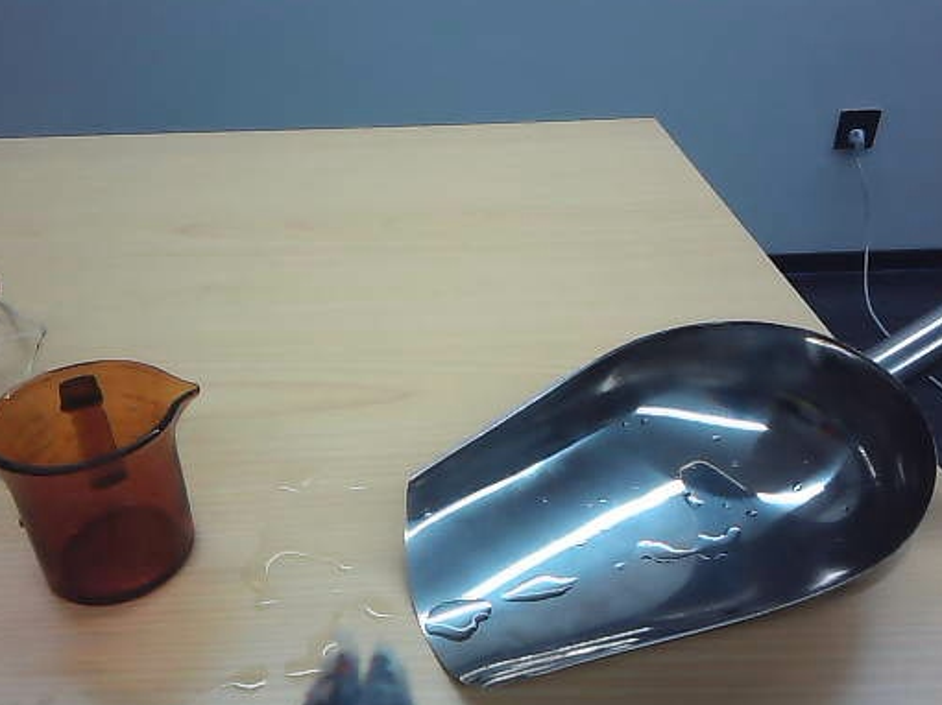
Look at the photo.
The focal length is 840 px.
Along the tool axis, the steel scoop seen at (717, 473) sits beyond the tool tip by 153mm.
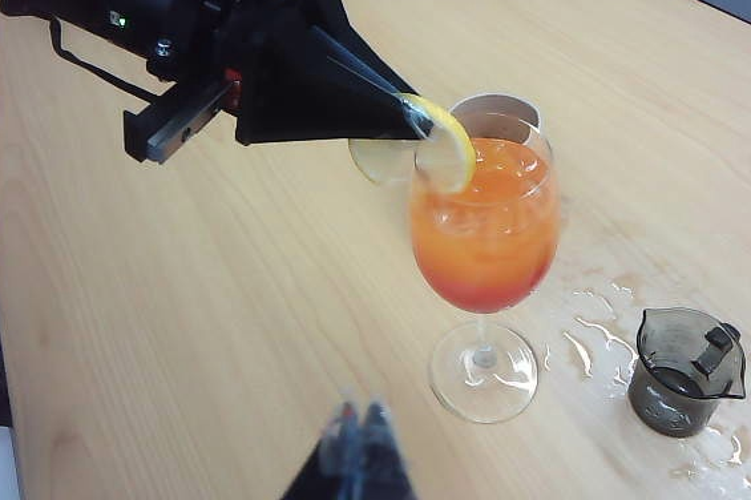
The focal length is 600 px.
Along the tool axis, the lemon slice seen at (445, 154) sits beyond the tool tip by 182mm.
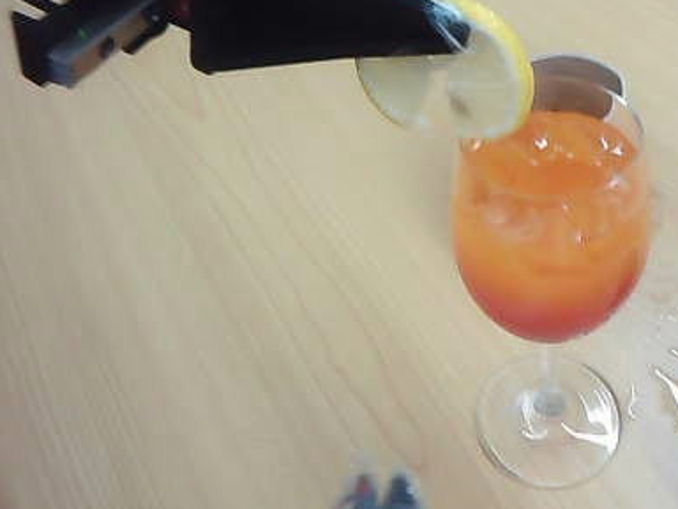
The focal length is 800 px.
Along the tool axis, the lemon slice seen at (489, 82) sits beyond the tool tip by 178mm.
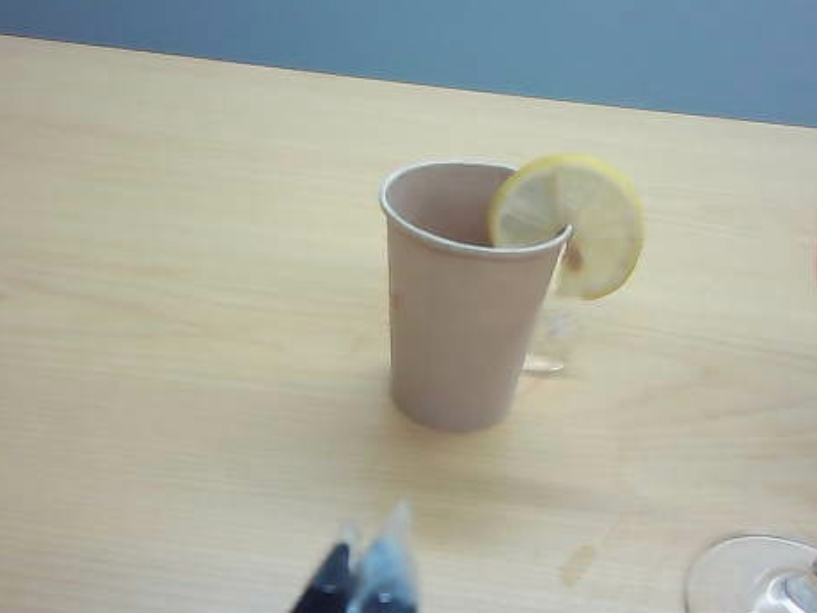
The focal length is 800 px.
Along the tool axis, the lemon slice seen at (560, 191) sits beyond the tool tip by 206mm.
